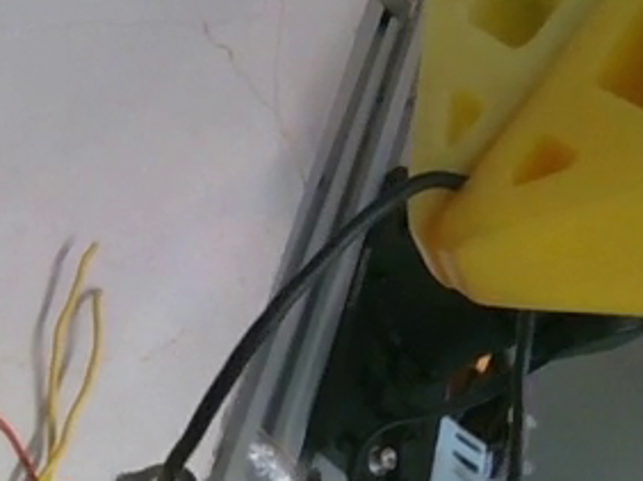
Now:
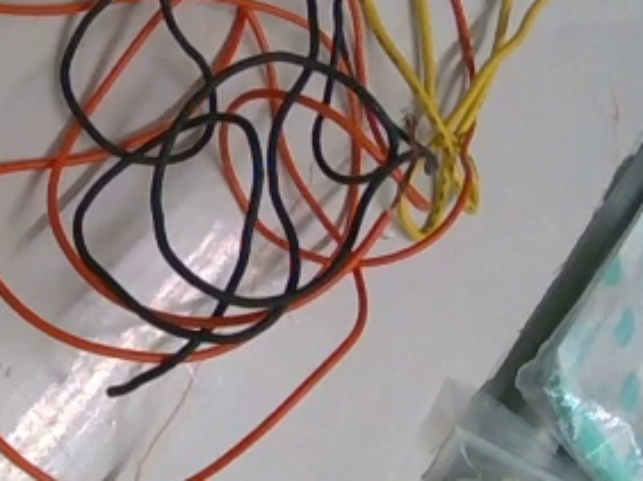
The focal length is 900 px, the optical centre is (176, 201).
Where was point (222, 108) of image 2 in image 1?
out of view
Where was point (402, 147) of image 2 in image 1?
out of view
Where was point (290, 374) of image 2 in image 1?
out of view
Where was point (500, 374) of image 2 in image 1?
out of view
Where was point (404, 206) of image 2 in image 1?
out of view
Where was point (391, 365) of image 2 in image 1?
out of view
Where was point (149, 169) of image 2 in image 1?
out of view
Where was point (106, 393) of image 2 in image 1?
out of view
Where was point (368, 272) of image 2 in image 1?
out of view
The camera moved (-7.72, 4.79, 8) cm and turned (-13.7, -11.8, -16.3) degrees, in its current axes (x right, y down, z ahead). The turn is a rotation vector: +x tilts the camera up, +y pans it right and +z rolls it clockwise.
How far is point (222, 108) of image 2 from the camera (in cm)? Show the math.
In image 1: out of view, so can't triangulate
Estimated depth: about 19.9 cm
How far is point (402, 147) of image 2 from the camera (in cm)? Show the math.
In image 1: out of view, so can't triangulate
Estimated depth: about 22.6 cm
